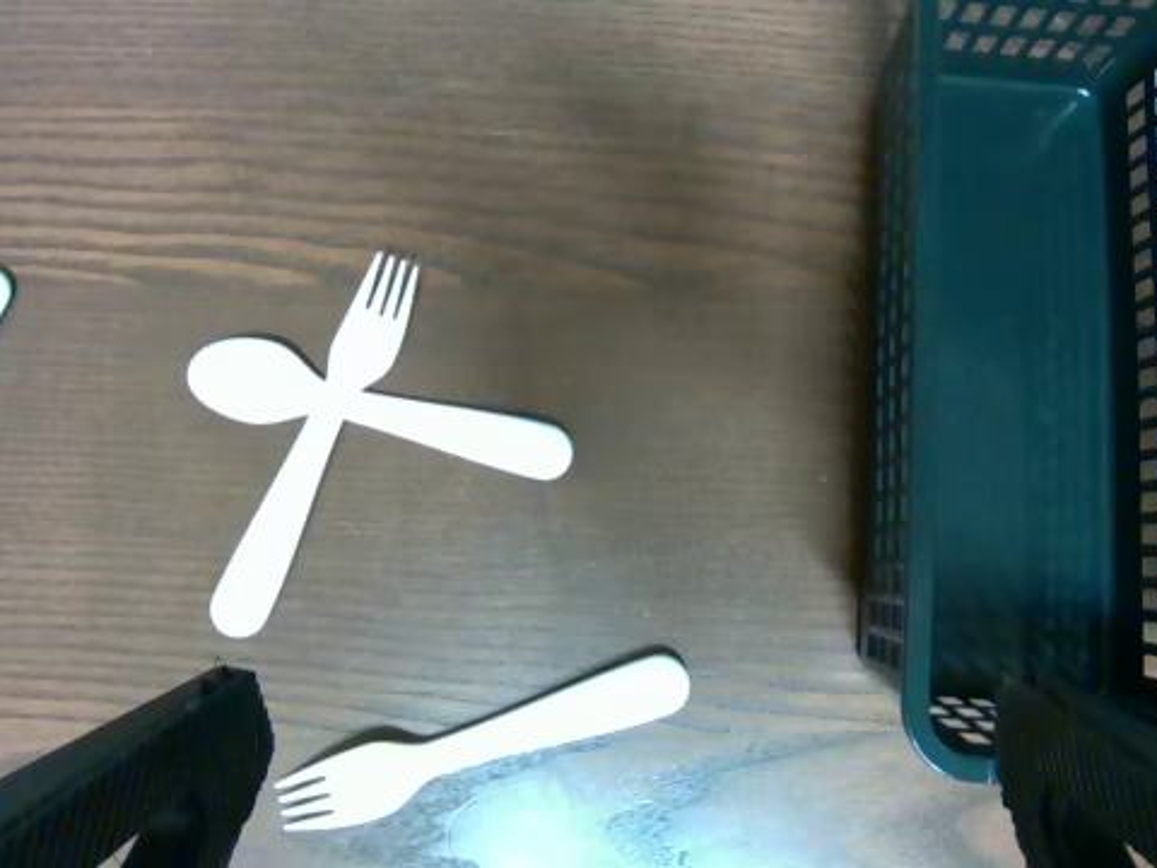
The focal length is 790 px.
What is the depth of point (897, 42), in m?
0.314
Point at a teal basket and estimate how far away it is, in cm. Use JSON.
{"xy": [1100, 543], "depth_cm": 31.6}
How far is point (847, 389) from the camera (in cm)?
32.6
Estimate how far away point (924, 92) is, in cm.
25.9
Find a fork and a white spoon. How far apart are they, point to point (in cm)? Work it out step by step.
Fork: at (355, 787), depth ~ 29.2 cm
White spoon: at (254, 382), depth ~ 31.8 cm
Offset across the image ~ 16.2 cm
Depth offset = 31.8 - 29.2 = 2.6 cm
Distance = sqrt(offset across the image**2 + depth offset**2) = sqrt(16.2**2 + 2.6**2) = 16.4 cm
